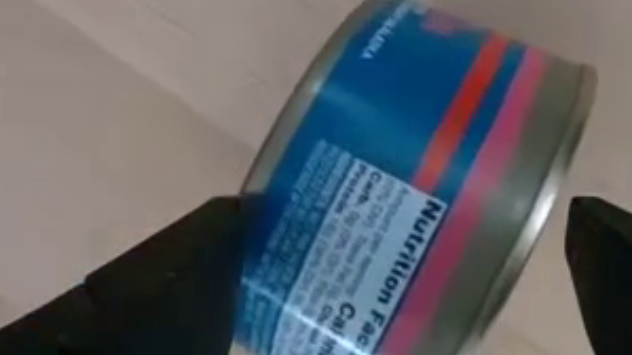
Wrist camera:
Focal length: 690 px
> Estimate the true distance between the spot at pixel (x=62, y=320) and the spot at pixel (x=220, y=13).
15.0 centimetres.
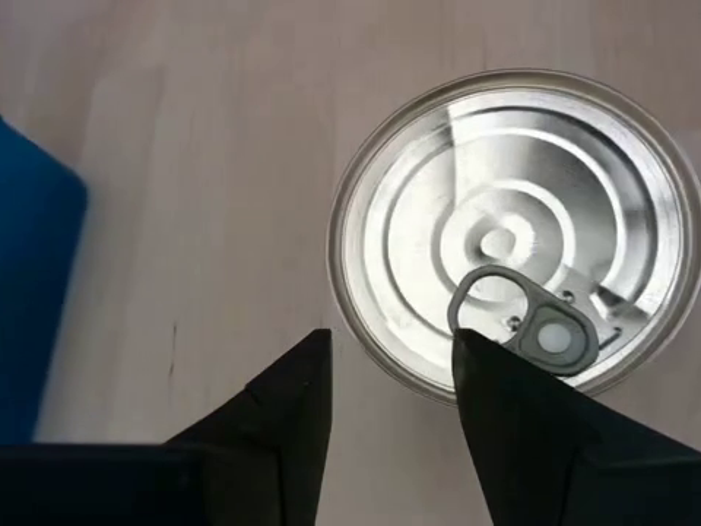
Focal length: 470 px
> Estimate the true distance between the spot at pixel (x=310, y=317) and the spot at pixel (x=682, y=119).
14.3 centimetres.
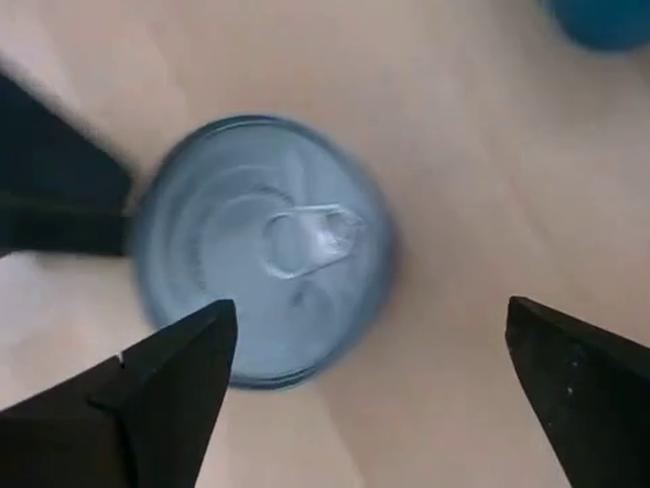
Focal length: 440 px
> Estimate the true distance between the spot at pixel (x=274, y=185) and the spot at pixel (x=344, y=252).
3.4 centimetres.
